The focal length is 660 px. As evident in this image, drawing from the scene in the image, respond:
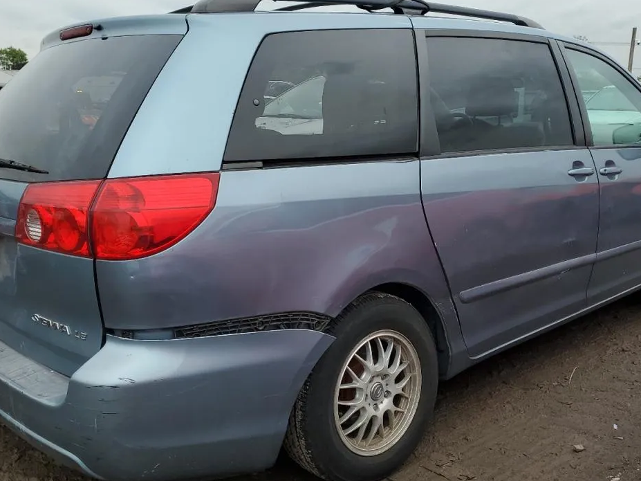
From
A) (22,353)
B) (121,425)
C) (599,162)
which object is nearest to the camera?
(121,425)

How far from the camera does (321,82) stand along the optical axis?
241cm

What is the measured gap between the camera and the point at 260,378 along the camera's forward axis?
6.92 ft

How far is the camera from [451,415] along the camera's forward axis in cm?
319

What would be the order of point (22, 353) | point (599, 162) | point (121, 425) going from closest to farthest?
point (121, 425) < point (22, 353) < point (599, 162)

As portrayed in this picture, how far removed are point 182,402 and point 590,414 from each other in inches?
84.7

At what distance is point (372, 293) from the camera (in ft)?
8.04

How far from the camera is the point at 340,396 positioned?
2.46 metres

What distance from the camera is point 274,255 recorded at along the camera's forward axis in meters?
2.09

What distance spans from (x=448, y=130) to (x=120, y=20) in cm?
136

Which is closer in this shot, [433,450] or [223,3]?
[223,3]

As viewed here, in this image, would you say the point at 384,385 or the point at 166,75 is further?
the point at 384,385

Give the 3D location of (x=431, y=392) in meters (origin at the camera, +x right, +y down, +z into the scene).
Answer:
(0.46, 0.63, 2.74)

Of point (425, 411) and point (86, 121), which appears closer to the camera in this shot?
point (86, 121)

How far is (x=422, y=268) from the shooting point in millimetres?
2555

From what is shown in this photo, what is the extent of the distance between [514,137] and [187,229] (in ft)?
5.89

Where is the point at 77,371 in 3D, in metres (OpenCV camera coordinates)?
(-0.74, 0.40, 2.00)

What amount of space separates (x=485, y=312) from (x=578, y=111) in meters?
1.31

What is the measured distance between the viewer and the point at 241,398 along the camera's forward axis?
209 centimetres

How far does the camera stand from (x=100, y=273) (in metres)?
1.95

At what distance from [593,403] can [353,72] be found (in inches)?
82.3

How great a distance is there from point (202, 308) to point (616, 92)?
3116mm

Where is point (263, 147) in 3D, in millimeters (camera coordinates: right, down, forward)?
(-187, -306, 2169)
